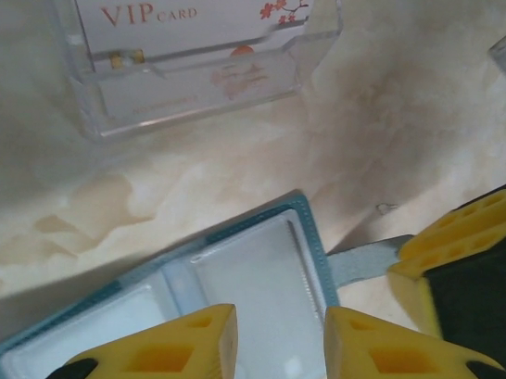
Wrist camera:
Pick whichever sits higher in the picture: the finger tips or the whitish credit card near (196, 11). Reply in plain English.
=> The whitish credit card near (196, 11) is higher in the picture.
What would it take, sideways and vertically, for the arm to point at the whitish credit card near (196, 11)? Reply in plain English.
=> Before approaching the whitish credit card near (196, 11), the arm must first move 3.0cm left and 7.2cm up.
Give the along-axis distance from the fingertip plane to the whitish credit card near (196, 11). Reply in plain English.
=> Projected onto the approach axis, the distance from the fingertips to the whitish credit card near (196, 11) comes to 7.3cm.
